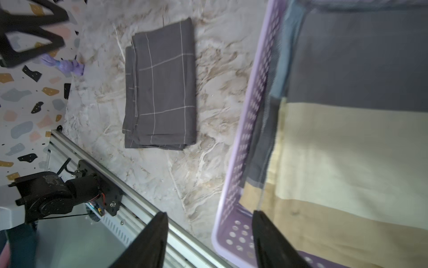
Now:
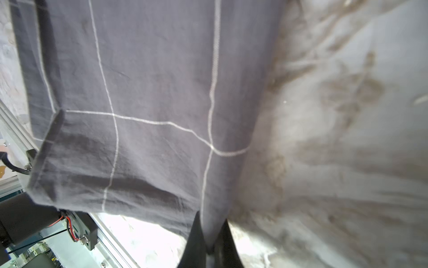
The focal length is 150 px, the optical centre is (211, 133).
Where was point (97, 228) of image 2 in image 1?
[123, 193]
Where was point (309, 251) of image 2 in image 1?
[207, 135]
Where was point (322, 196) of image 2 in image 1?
[205, 118]
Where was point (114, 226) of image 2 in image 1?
[137, 181]
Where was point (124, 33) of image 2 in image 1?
[161, 91]
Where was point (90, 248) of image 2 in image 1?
[114, 214]
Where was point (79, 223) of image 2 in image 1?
[111, 193]
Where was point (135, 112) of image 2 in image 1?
[162, 108]
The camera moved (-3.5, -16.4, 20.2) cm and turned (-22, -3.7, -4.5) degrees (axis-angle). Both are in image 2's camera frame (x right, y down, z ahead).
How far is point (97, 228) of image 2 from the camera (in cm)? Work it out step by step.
Same point in image 1: (123, 193)
Lens distortion: small, but non-square pixels can throw off triangulation
Depth by eye ≈ 23.1 cm
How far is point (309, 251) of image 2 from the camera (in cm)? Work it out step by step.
Same point in image 1: (207, 135)
Lens distortion: small, but non-square pixels can throw off triangulation
Depth by eye ≈ 7.7 cm
